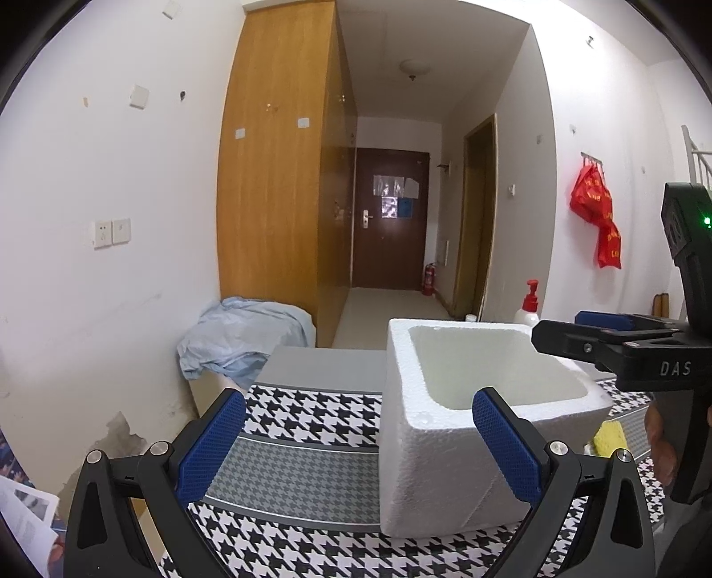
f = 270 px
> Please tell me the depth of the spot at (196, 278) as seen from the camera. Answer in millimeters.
It's roughly 1217mm from the lens.
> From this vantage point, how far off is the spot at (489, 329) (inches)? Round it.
11in.
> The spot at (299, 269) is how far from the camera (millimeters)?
The depth is 1427mm.
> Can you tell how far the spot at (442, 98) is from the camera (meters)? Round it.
About 2.36m.
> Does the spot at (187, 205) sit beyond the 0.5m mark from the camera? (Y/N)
Y
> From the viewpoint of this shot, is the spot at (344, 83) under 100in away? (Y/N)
Y
